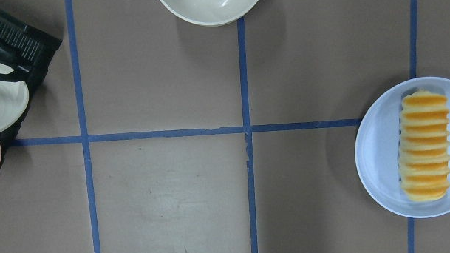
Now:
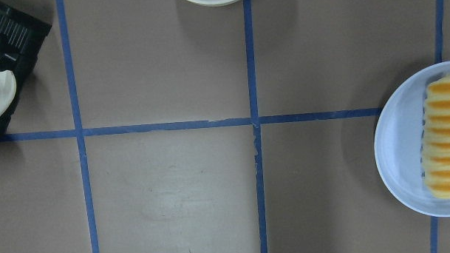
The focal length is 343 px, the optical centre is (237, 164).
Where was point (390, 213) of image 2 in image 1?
[371, 215]
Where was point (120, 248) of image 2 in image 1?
[120, 246]
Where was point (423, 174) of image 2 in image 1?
[399, 179]
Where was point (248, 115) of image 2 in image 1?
[241, 124]
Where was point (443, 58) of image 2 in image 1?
[417, 74]
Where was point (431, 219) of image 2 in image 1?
[408, 220]
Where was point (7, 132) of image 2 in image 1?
[17, 137]
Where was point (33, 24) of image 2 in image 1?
[45, 39]
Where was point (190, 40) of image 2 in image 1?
[188, 55]
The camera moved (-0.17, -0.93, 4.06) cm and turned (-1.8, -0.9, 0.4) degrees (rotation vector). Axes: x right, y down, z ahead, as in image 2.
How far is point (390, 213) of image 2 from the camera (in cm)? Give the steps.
Match in image 1: (371, 215)
Lens distortion: small
Corrected for the turn = (371, 215) rotated by (1.8, 0.9, -0.4) degrees = (377, 203)
Shift in x = 377 - 390 = -13 px
Pixels from centre = 377 - 237 = 140 px
Depth = (focal length · move right - pixels from centre · move ahead) / shift = (343 · (-0.17) - 140 · 4.06) / (-13) = (-58.31 - 568.4) / (-13) = -626.71 / (-13) = 48.2 cm
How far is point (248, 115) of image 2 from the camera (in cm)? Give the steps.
Match in image 1: (241, 124)
Lens distortion: small
Corrected for the turn = (241, 124) rotated by (1.8, 0.9, -0.4) degrees = (246, 113)
Shift in x = 246 - 248 = -2 px, too small to triangulate
Depth ≈ 46.1 cm
